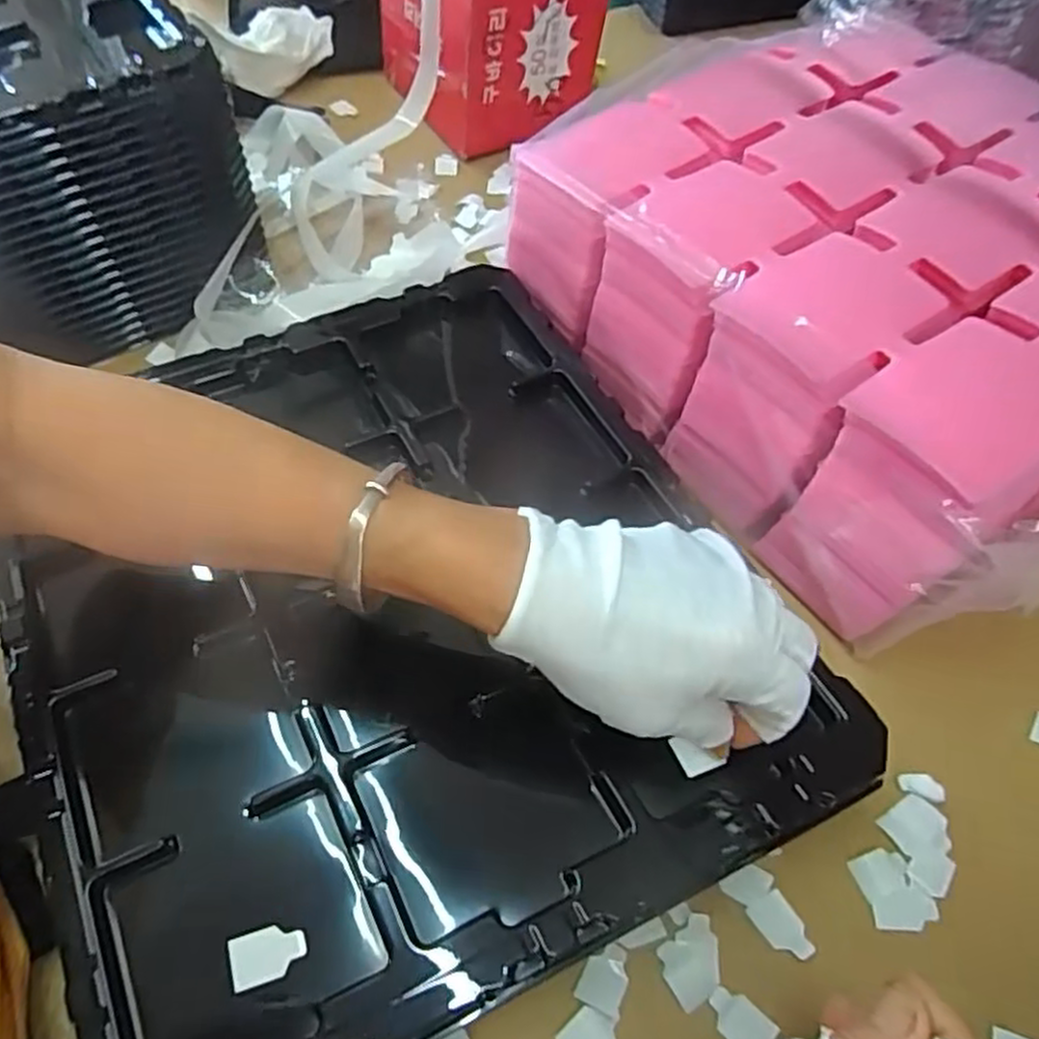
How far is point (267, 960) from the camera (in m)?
0.279
